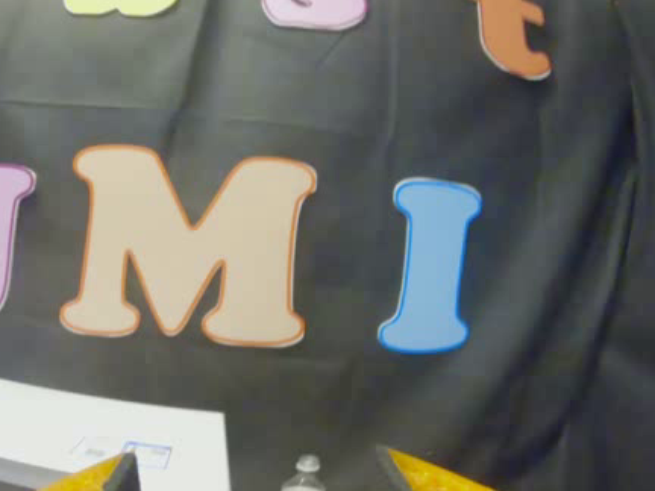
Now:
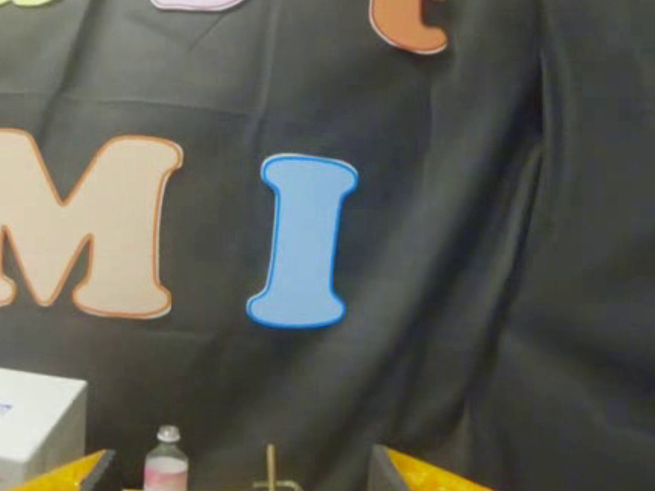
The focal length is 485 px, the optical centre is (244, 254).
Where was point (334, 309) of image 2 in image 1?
[458, 334]
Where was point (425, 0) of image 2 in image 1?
[527, 25]
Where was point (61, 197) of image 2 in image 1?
[191, 220]
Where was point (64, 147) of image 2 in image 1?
[191, 167]
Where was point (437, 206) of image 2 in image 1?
[550, 231]
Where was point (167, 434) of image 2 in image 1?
[307, 464]
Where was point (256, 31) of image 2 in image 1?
[378, 52]
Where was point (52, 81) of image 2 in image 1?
[172, 96]
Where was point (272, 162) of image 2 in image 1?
[403, 187]
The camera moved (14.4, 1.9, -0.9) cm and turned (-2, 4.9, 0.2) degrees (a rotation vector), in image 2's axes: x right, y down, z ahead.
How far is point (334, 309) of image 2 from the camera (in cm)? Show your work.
Same point in image 1: (458, 334)
Lens distortion: too large to triangulate
Depth ≈ 77.7 cm
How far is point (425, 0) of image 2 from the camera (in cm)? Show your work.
Same point in image 1: (527, 25)
Lens distortion: too large to triangulate
Depth ≈ 81.3 cm
